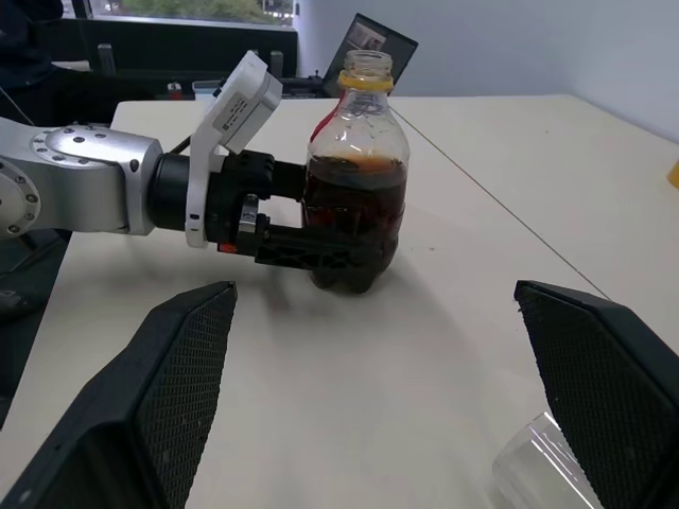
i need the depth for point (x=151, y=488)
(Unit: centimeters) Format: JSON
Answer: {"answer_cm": 6.1}
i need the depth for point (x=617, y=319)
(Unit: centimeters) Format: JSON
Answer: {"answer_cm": 7.3}
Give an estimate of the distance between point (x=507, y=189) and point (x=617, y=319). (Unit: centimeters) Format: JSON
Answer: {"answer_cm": 41.3}
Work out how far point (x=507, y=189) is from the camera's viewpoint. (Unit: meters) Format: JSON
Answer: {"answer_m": 0.454}
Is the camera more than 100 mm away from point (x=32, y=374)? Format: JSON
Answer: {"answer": true}
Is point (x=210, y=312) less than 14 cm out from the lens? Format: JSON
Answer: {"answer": true}
